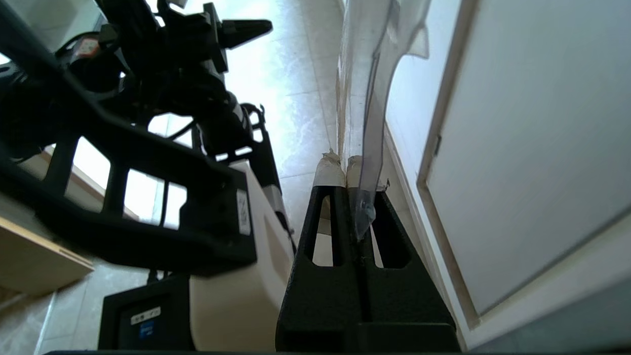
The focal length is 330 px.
Please report the distance between the lens and the surface at column 312, row 89. [centimeters] Round it. Return JSON. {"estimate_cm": 205}
The surface at column 141, row 150 vs the surface at column 310, row 69, which is nearer the lens? Return JSON. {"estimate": "surface at column 141, row 150"}
Give me the range from the camera to the surface at column 545, row 176. [centimeters] Round it. Return JSON. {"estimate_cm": 60}
Please report the distance between the lens and the surface at column 174, row 291. [centimeters] Round it. Return JSON. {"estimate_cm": 46}
